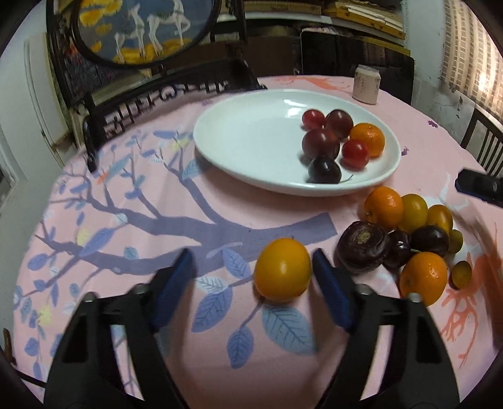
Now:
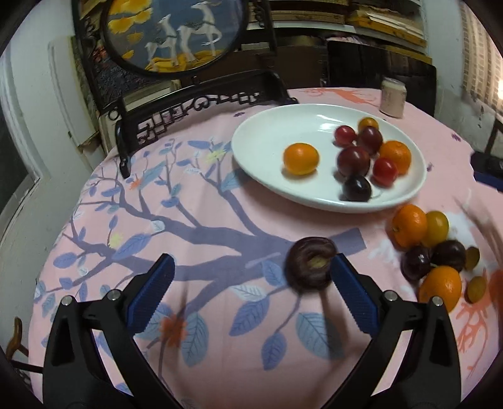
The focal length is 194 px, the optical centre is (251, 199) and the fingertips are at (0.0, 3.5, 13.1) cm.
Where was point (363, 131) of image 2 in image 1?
[331, 113]
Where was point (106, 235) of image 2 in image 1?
[74, 233]
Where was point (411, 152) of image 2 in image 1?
[384, 135]
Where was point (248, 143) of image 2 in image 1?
[211, 131]
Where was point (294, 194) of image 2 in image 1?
[256, 178]
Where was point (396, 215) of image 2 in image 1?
[368, 197]
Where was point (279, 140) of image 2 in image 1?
[245, 126]
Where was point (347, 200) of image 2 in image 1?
[313, 182]
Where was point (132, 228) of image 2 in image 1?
[97, 223]
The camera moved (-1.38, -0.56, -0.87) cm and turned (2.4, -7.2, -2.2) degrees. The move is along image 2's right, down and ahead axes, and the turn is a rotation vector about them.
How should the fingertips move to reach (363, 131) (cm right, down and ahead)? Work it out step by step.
In image 1: (331, 113)
Lens distortion: too large to triangulate
Depth by eye ≈ 20.9 cm
Right of the camera ≈ 14.5 cm
Down from the camera ≈ -8.9 cm
From the fingertips = (right, down, depth) - fingertips = (14.5, -8.9, 20.9) - (0.0, 3.5, 13.1) = (14.5, -12.4, 7.8) cm
Is that point where the fingertips would close? no
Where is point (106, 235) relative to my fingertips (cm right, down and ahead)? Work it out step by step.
In image 1: (74, 233)
Lens distortion: too large to triangulate
Depth by eye ≈ 19.6 cm
Right of the camera ≈ -18.8 cm
Down from the camera ≈ 4.7 cm
From the fingertips = (right, down, depth) - fingertips = (-18.8, 4.7, 19.6) - (0.0, 3.5, 13.1) = (-18.8, 1.2, 6.5) cm
Is that point where the fingertips would close? no
